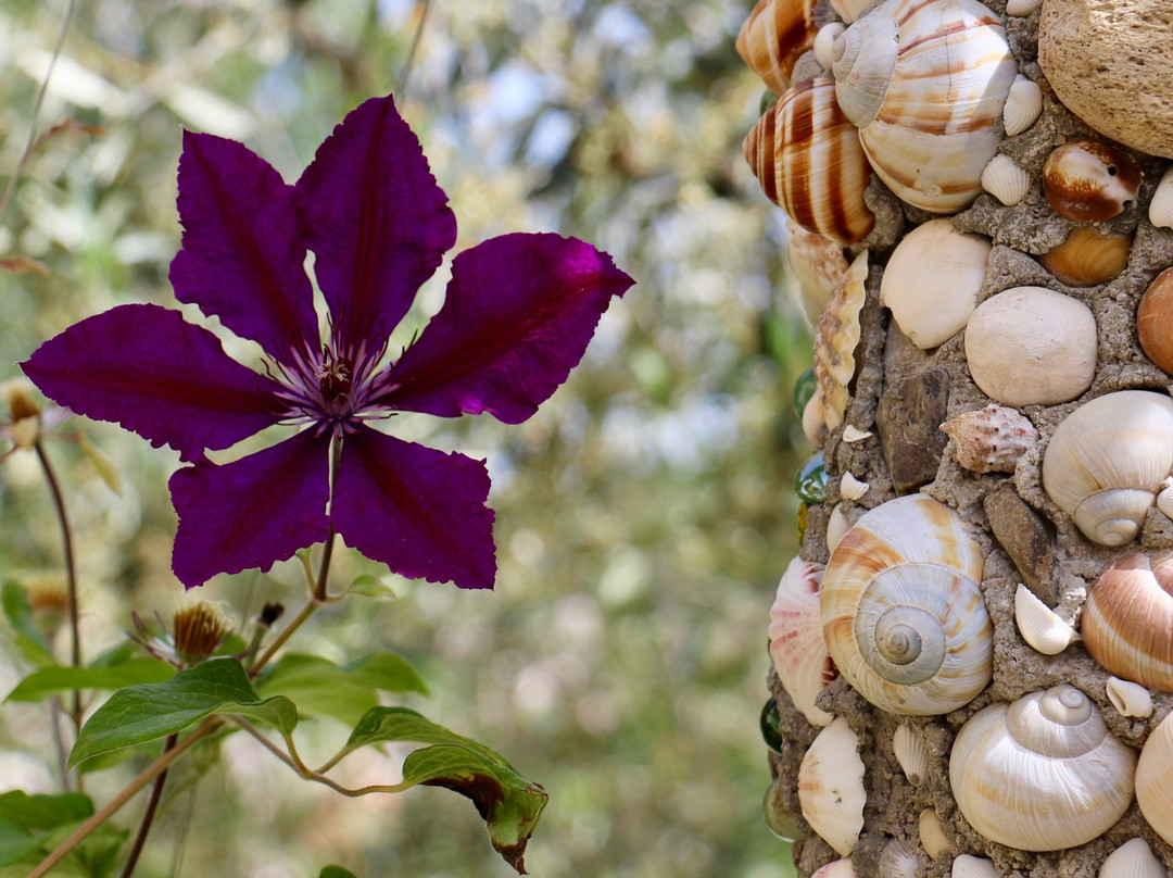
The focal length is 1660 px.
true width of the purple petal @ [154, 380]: 2.6 centimetres.
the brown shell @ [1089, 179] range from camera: 31.7 centimetres.
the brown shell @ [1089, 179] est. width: 1.6 centimetres.
